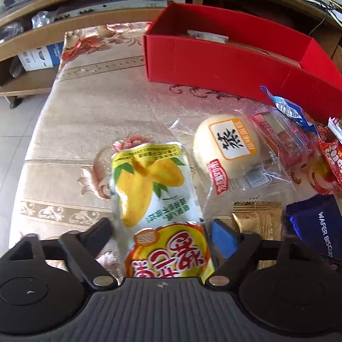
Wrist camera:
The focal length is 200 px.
**Quick one: point <5, 120> or the red open box seen at <215, 65>, which is farther out from the camera?**
Point <5, 120>.

**Measure how much further back the floral beige cloth seen at <99, 110> is relative to the mango pouch seen at <152, 184>. In millimetres, please.**
62mm.

**Relative to the camera, is the blue wafer biscuit pack seen at <321, 226> nearer than the yellow-red packet seen at <168, 252>? Yes or no?**
No.

**Camera distance of the round bun seen at <226, 147>? In millimetres, please.**
146mm.

**Is the separation between point <308, 157> and the camera under 300mm? Yes or no?**
Yes.

**In the actual world, the round bun seen at <226, 147> is how far from the mango pouch seen at <152, 184>? In millimetres, please.**
63mm.

**Would you say point <260, 103> sits under 110mm away from the camera? Yes or no?**
No.

**Distance from camera to point <133, 123> minus distance to point <212, 137>: what is it? In millimetres, please.**
51mm.

